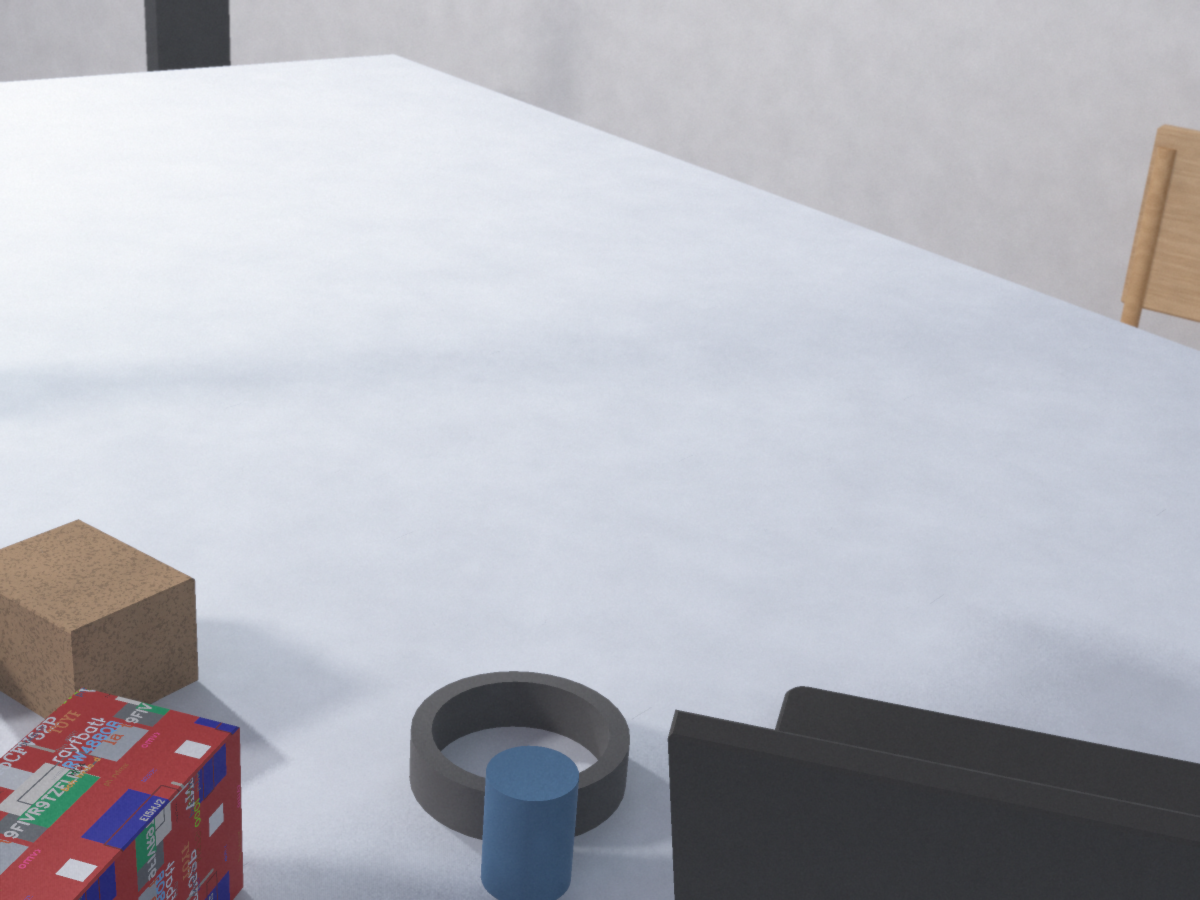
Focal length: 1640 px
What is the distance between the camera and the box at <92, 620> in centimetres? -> 69.6 centimeters
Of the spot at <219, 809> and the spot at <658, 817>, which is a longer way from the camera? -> The spot at <658, 817>
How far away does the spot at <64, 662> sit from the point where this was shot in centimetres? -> 69.6 centimeters
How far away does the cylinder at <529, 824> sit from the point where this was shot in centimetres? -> 61.6 centimeters
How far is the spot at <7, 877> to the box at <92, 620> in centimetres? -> 19.4 centimeters
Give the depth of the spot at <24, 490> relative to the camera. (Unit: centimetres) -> 92.1 centimeters
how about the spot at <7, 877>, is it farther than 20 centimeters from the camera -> Yes
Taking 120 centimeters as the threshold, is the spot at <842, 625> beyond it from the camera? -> No
